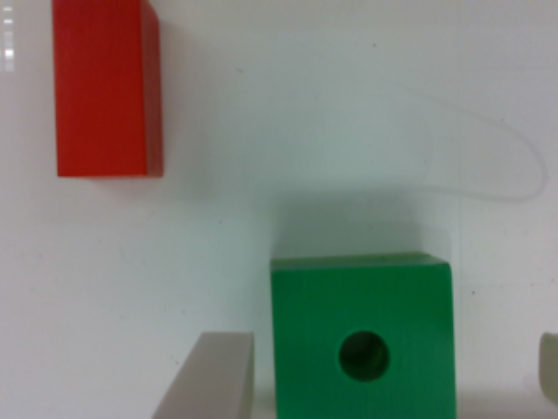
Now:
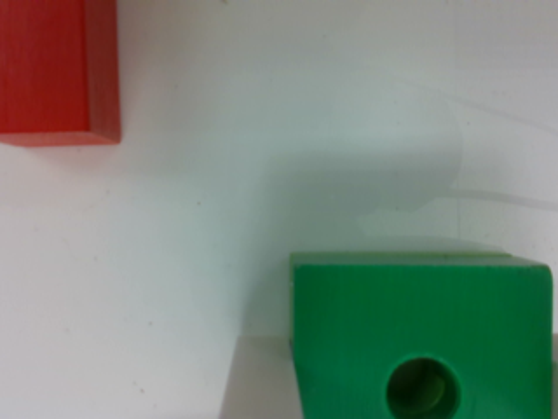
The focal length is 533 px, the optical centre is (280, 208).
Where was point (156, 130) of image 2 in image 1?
[189, 166]
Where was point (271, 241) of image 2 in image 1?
[275, 251]
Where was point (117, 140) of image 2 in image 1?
[160, 174]
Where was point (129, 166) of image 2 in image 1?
[169, 194]
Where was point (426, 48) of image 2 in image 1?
[394, 106]
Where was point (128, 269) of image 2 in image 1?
[167, 271]
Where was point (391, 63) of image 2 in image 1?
[367, 117]
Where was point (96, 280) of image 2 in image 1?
[143, 279]
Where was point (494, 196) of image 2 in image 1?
[445, 219]
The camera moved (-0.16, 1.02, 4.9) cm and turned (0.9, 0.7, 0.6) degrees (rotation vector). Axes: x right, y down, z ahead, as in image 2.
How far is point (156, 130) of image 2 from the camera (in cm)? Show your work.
Match in image 1: (189, 166)
Lens distortion: small
Without the rotation = (189, 166) rotated by (-0.9, -0.7, -0.6) degrees = (182, 175)
Shift in y = 175 - 130 = 45 px
Pixels from centre = 175 - 208 = -33 px
Depth = (focal length × move down - pixels from centre × move ahead) / shift = (533 × 1.02 - (-33) × 4.9) / 45 = (543.66 - (-161.7)) / 45 = 705.36 / 45 = 15.7 cm
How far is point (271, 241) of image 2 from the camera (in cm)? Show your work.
Match in image 1: (275, 251)
Lens distortion: small
Without the rotation = (275, 251) rotated by (-0.9, -0.7, -0.6) degrees = (269, 260)
Shift in y = 260 - 241 = 19 px
Pixels from centre = 260 - 208 = 52 px
Depth = (focal length × move down - pixels from centre × move ahead) / shift = (533 × 1.02 - 52 × 4.9) / 19 = (543.66 - 254.8) / 19 = 288.86 / 19 = 15.2 cm
